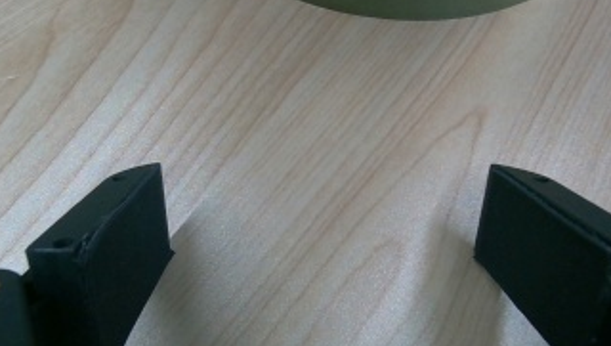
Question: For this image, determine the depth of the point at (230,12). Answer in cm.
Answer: 13.9

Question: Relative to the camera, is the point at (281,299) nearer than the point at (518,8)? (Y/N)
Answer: Y

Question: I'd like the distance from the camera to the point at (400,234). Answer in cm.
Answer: 10.5

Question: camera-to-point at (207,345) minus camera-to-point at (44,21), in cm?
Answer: -4.5

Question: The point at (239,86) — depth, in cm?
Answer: 12.5

